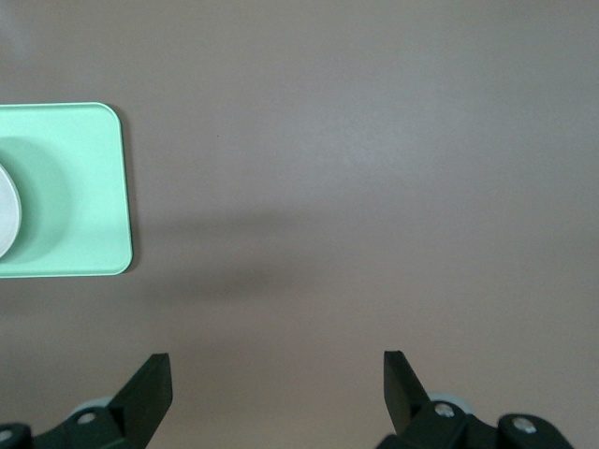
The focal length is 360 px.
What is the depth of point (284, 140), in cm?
54.9
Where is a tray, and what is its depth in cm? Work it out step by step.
Position in the image: (61, 150)
Edge pixels: (61, 104), (66, 275)
Size in the image = √((66 − 61)² + (275 − 104)²) = 171 px
Physical size ≈ 26.6 cm
Depth = focal length × physical size ÷ size in the image = 360 × 26.6 ÷ 171 = 56.0 cm
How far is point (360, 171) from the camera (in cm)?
55.5
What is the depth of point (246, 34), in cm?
52.8
